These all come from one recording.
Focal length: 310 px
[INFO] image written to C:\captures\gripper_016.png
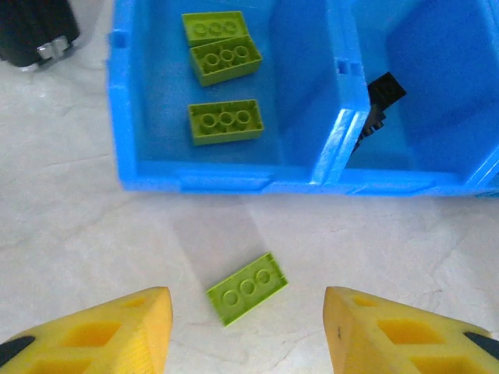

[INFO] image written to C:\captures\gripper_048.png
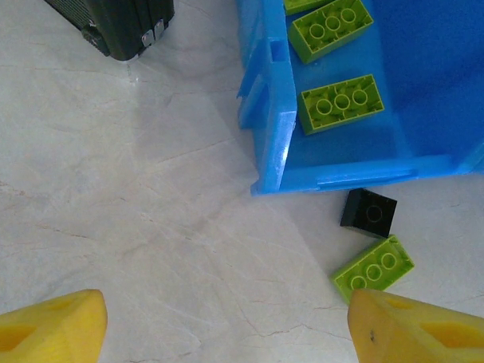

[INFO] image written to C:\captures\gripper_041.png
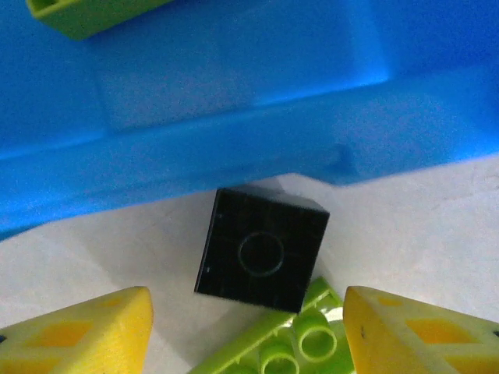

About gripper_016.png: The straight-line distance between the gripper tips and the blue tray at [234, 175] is 14.5 centimeters.
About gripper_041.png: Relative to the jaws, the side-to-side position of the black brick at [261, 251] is 0.4 centimeters right.
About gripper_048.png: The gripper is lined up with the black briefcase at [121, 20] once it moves 6.6 centimeters left and 8.2 centimeters up.
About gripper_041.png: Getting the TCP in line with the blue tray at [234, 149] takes 0.2 centimeters left and 5.6 centimeters up.
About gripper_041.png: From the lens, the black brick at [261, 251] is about 8.7 centimeters away.
